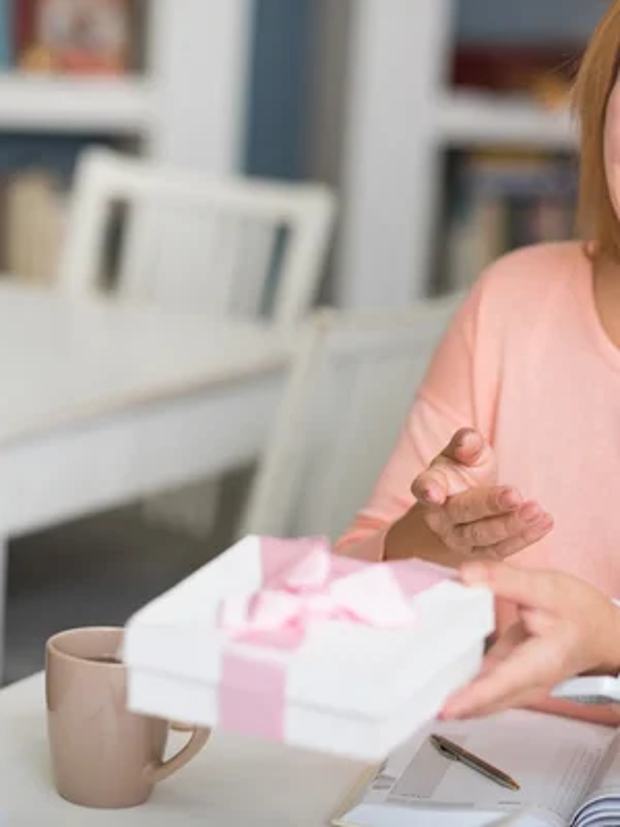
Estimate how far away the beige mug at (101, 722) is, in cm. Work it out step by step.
Edges: (119, 627), (119, 808)
Actual size across the view ≈ 11.3 cm
Size in the image = 808 - 627 = 181 px
Focal length ≈ 1840 px
Depth = focal length * actual size / size in the image = 1840 * 11.3 / 181 = 114.9 cm
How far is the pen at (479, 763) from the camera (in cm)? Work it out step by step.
Edges: (429, 737), (519, 790)
Actual size across the view ≈ 7.1 cm
Size in the image = sqrt((519 - 429)^2 + (790 - 737)^2) = 104 px
Depth = focal length * actual size / size in the image = 1840 * 7.1 / 104 = 125.6 cm
